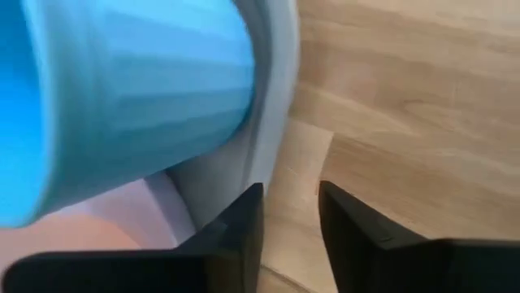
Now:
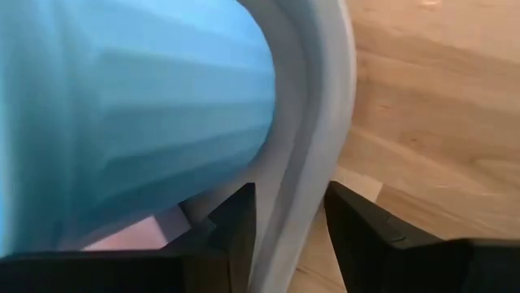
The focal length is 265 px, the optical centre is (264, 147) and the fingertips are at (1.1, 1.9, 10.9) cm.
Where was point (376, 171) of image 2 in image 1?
[328, 122]
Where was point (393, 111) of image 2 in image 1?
[338, 68]
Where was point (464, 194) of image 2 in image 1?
[397, 136]
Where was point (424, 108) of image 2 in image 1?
[362, 64]
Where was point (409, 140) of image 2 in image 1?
[352, 92]
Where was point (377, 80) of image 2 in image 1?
[322, 42]
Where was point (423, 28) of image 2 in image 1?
out of view
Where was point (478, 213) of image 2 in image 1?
[408, 151]
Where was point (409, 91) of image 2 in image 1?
[348, 50]
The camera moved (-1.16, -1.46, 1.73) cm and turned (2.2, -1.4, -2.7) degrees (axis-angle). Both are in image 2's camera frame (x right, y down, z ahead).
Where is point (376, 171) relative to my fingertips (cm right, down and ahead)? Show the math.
In image 1: (328, 122)
Lens distortion: small
With the camera's turn undone = (328, 122) rotated by (-2.2, 1.4, 2.7) degrees = (336, 135)
Parallax in x = 336 - 376 = -40 px
Pixels from centre = 336 - 264 = 72 px
Depth = (focal length * move right - pixels from centre * move ahead) / parallax = (265 * (-1.16) - 72 * 1.73) / (-40) = (-307.4 - 124.56) / (-40) = -431.96 / (-40) = 10.8 cm
Right of the camera = (x - centre x) * depth / focal length = (376 - 264) * 10.8 / 265 = 4.6 cm
Down from the camera = (y - centre y) * depth / focal length = (171 - 147) * 10.8 / 265 = 1.0 cm
From the fingertips = (right, down, depth) - fingertips = (4.6, 1.0, 10.8) - (1.1, 1.9, 10.9) = (3.5, -0.9, -0.1) cm
Between the fingers? maybe
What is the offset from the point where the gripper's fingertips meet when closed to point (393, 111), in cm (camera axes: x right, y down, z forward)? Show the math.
In image 1: (338, 68)
Lens distortion: small
With the camera's turn undone = (338, 68) rotated by (-2.2, 1.4, 2.7) degrees = (348, 82)
Parallax in x = 348 - 393 = -45 px
Pixels from centre = 348 - 264 = 84 px
Depth = (focal length * move right - pixels from centre * move ahead) / parallax = (265 * (-1.16) - 84 * 1.73) / (-45) = (-307.4 - 145.32) / (-45) = -452.72 / (-45) = 10.1 cm
Right of the camera = (x - centre x) * depth / focal length = (393 - 264) * 10.1 / 265 = 4.9 cm
Down from the camera = (y - centre y) * depth / focal length = (111 - 147) * 10.1 / 265 = -1.4 cm
From the fingertips = (right, down, depth) - fingertips = (4.9, -1.4, 10.1) - (1.1, 1.9, 10.9) = (3.8, -3.3, -0.8) cm
Between the fingers? no
